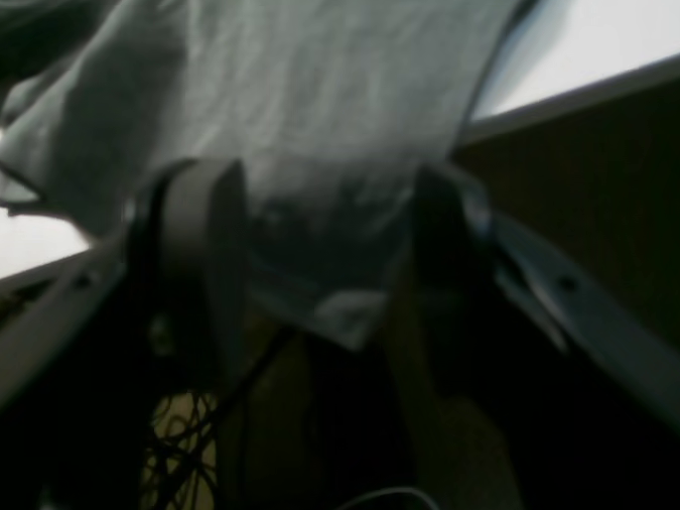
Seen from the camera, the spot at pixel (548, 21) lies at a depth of 12.4 centimetres.
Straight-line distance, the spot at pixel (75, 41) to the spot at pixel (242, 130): 8.4 centimetres.
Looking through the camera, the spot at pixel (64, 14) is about 17.6 centimetres away.
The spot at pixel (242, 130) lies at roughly 13.9 centimetres from the camera.
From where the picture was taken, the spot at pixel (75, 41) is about 17.8 centimetres away.
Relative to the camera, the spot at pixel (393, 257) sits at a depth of 12.7 centimetres.
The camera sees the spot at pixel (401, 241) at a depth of 12.6 centimetres.
